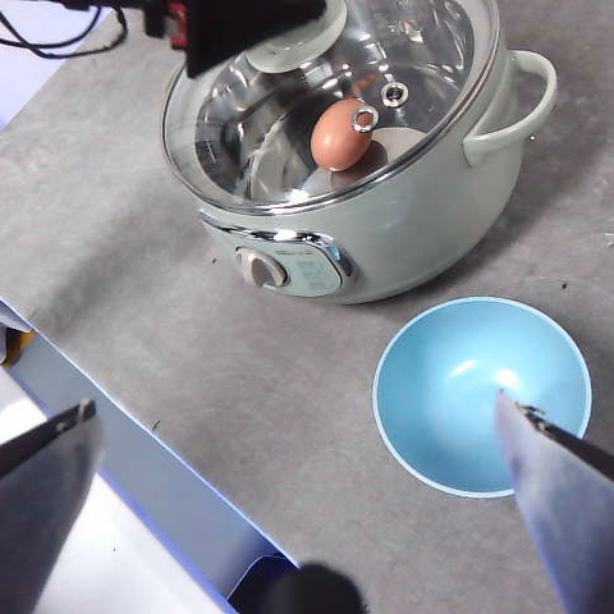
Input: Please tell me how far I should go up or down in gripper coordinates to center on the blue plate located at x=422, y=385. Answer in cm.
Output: The gripper should go 11 cm down.
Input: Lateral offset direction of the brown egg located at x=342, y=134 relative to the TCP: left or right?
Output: For the brown egg located at x=342, y=134, it's right.
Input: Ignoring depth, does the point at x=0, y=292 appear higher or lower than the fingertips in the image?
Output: The point at x=0, y=292 is higher in the image.
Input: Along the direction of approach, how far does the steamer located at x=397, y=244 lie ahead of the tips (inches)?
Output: 10 in along the approach axis.
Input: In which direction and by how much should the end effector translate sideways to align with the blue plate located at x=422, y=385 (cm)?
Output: It comes to 8 cm to the right.
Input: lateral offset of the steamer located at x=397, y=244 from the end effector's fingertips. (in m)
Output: From here, 0.06 m to the right.
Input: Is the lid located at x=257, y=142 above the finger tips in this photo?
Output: Yes.
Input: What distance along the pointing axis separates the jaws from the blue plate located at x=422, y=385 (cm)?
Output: Close to 22 cm.
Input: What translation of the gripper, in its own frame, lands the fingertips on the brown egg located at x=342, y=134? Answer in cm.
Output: Move the gripper 3 cm to the right, 4 cm up and 33 cm forward.
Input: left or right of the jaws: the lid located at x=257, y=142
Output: From what I can see, left.
